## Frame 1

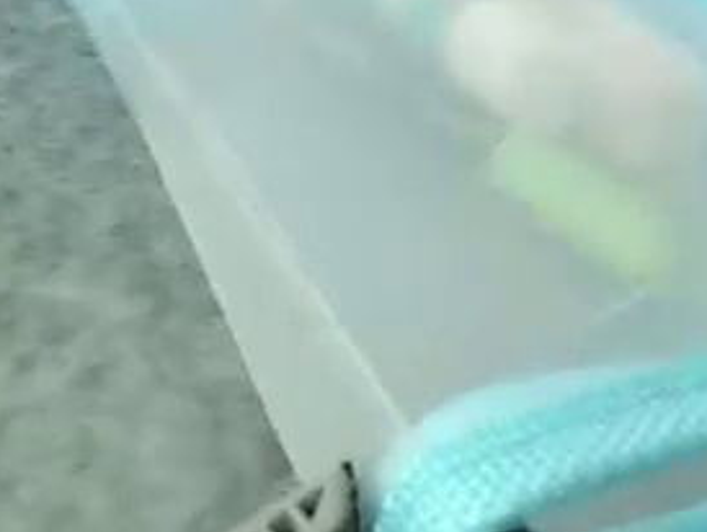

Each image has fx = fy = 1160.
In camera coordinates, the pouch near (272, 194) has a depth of 8.2 inches.
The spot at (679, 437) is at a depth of 4.3 inches.
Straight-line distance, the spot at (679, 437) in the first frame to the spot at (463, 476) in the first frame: 0.9 inches.
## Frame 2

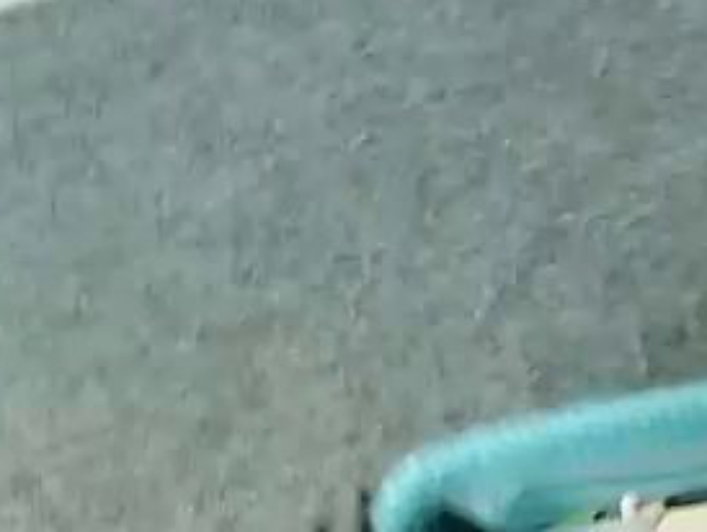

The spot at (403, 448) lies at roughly 13.1 inches from the camera.
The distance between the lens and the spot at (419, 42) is 16.1 inches.
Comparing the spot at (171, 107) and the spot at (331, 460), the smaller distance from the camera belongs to the spot at (331, 460).
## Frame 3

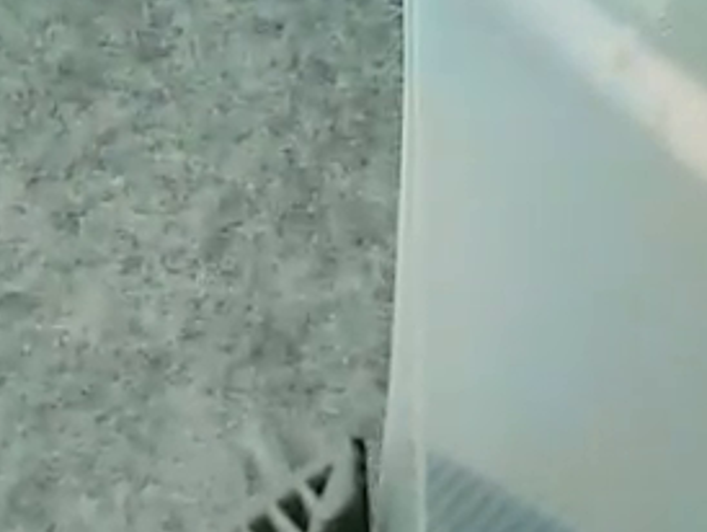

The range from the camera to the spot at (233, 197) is 9.2 inches.
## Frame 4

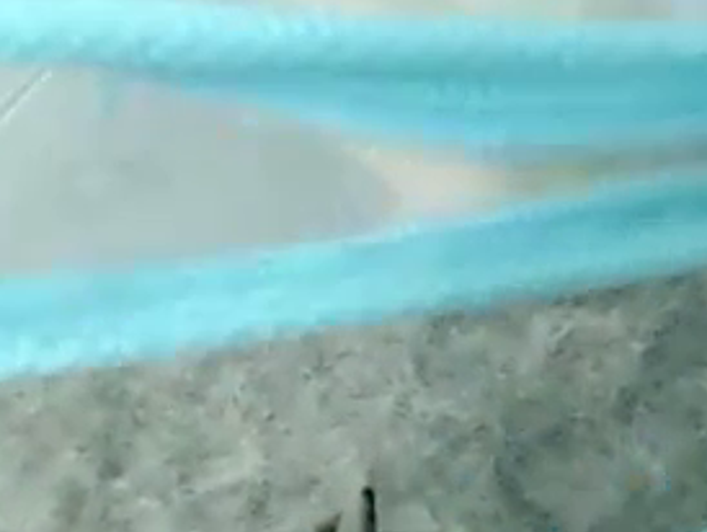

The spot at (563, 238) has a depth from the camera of 3.5 inches.
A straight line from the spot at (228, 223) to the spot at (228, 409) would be 1.7 inches long.
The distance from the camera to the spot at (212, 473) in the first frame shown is 8.5 inches.
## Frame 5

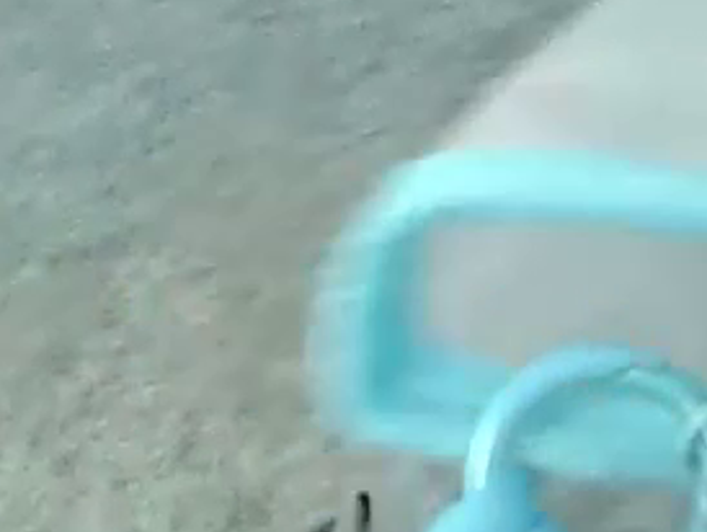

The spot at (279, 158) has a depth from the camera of 12.4 inches.
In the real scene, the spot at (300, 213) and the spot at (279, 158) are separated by 0.9 inches, point to point.
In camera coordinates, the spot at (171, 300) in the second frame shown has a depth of 15.0 inches.
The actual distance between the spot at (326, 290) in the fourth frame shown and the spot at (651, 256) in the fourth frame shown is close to 1.0 inches.
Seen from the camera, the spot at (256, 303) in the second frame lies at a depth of 14.6 inches.
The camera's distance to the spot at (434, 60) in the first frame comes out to 9.2 inches.
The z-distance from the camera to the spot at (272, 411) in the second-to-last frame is 8.8 inches.
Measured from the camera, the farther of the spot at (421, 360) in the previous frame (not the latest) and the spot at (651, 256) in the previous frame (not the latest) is the spot at (421, 360) in the previous frame (not the latest).
